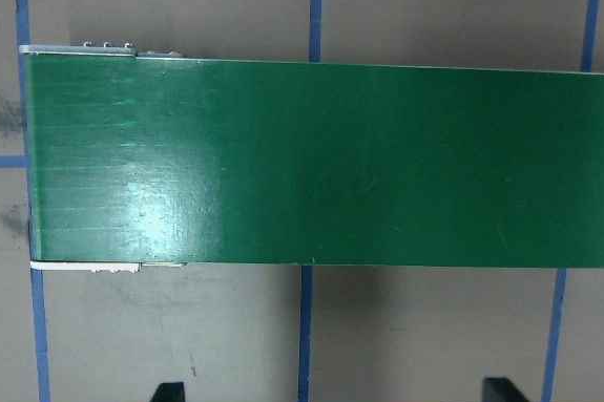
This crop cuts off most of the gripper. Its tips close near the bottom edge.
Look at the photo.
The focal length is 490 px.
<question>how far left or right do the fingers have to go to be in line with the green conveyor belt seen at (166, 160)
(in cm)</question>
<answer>Left: 10.5 cm.</answer>
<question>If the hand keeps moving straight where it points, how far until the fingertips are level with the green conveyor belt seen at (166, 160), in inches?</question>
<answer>Roughly 8.2 in.</answer>
